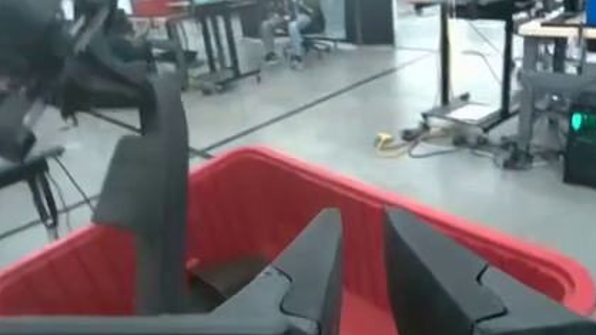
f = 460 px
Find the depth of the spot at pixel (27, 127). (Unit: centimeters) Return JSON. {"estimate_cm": 36.2}
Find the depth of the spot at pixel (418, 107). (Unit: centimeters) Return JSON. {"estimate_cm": 416.6}
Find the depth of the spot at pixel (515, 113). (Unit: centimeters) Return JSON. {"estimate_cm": 351.5}
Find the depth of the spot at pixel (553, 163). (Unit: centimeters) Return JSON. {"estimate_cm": 293.7}
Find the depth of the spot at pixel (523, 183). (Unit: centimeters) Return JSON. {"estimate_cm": 277.4}
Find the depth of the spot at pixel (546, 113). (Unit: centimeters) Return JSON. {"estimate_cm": 309.8}
